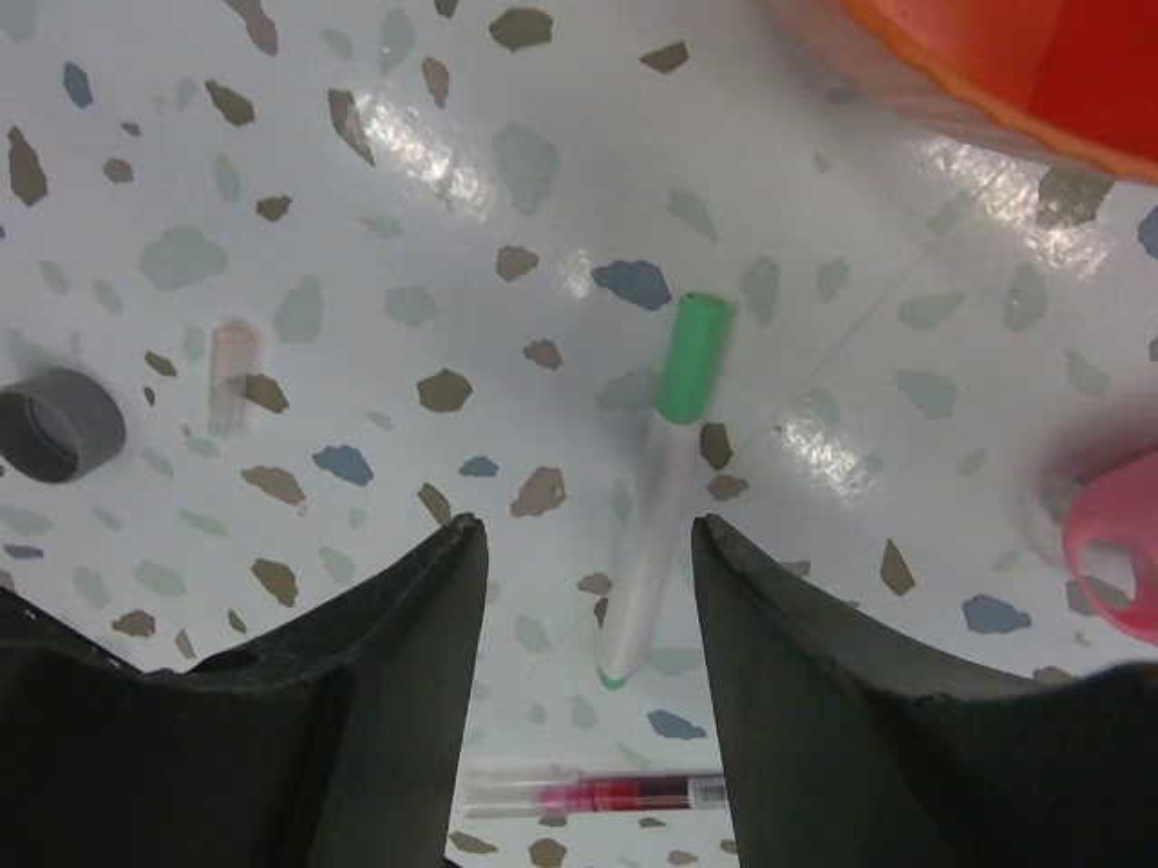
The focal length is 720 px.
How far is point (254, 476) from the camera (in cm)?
22.0
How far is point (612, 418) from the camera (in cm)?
19.0
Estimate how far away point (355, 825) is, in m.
0.072
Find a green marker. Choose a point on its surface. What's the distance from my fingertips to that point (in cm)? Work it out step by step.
Where the fingertips would meet: at (586, 530), depth ~ 14.9 cm
Green marker: at (706, 315), depth ~ 16.7 cm
Forward = object depth - fingertip depth = 16.7 - 14.9 = 1.8 cm
Right of the fingertips ~ 2.8 cm
Down from the fingertips ~ -4.8 cm
Total distance = sqrt(forward**2 + right**2 + down**2) = sqrt(1.8**2 + 2.8**2 + (-4.8)**2) = 5.8 cm
